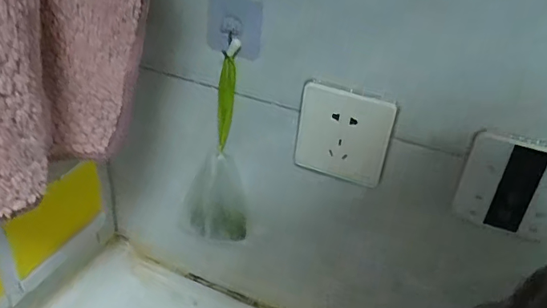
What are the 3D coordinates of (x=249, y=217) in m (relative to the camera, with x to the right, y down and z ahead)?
(-0.029, 0.075, 0.565)

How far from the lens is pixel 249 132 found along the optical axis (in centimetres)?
50.0

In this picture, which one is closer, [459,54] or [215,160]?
[459,54]

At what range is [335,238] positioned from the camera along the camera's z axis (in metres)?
0.54

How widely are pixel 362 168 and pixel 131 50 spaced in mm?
254

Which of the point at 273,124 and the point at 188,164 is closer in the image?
the point at 273,124

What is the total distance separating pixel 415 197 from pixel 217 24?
0.817 ft

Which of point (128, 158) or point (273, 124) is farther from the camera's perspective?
point (128, 158)

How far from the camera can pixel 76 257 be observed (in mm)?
627

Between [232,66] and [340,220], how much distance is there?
20.4cm

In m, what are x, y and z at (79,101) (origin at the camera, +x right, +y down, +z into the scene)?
(-0.127, -0.034, 0.312)

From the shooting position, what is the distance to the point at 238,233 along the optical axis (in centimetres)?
54.8

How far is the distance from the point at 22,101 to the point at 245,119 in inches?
11.03

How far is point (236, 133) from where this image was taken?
1.646 ft

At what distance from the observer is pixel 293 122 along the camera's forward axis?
47.5 centimetres

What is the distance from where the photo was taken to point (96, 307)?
2.030 feet

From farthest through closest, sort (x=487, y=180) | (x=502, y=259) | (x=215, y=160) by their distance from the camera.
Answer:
(x=215, y=160) > (x=502, y=259) > (x=487, y=180)

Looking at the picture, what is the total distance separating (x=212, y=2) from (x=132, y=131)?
20.8 cm

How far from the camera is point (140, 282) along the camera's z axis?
660mm

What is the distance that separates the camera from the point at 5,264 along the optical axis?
0.43 meters

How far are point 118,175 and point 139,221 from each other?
0.08 metres

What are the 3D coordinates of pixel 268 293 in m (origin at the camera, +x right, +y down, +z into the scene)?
(-0.007, 0.182, 0.622)

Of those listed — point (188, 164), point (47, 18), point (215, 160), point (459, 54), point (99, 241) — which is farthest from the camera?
point (99, 241)
